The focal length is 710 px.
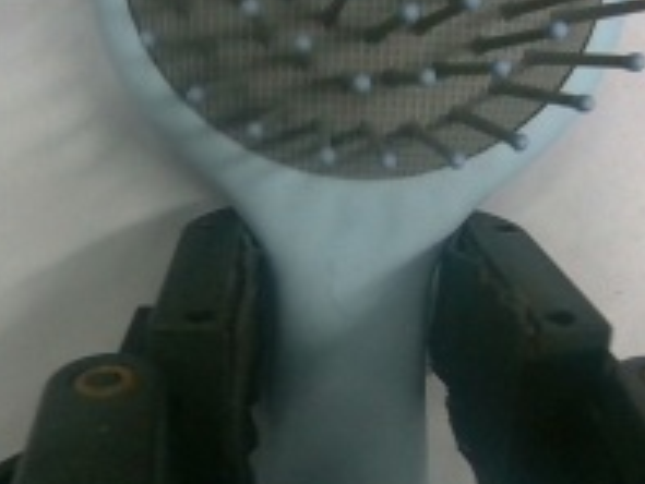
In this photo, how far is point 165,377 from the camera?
0.070 m

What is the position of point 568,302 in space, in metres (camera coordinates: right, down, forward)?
(0.026, 0.006, 0.076)

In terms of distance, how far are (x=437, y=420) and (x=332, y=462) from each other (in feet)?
0.065

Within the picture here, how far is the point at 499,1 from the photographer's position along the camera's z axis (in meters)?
0.083

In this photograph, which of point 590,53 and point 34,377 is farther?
point 34,377

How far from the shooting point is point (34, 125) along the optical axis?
105 millimetres

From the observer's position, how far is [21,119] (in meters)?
0.105

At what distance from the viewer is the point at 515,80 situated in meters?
0.085

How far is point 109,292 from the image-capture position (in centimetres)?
10.7

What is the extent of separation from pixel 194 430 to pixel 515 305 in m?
0.036

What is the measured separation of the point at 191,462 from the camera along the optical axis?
0.234 ft

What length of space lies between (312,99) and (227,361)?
0.108 ft

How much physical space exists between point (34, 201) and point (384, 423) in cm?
6.1

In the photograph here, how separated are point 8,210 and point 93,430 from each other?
5.6 centimetres

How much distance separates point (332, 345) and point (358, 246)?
0.013 m

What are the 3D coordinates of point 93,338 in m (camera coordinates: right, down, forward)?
(-0.035, 0.015, 0.107)

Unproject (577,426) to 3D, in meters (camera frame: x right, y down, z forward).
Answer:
(0.026, 0.019, 0.073)

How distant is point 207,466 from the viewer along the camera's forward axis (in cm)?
7.2

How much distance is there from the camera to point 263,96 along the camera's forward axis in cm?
8.4

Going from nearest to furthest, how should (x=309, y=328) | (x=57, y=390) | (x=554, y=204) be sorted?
(x=57, y=390) → (x=309, y=328) → (x=554, y=204)

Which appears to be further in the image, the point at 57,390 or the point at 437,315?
the point at 437,315

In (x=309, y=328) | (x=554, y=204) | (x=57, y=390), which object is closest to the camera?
(x=57, y=390)

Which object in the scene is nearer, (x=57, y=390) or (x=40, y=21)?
(x=57, y=390)
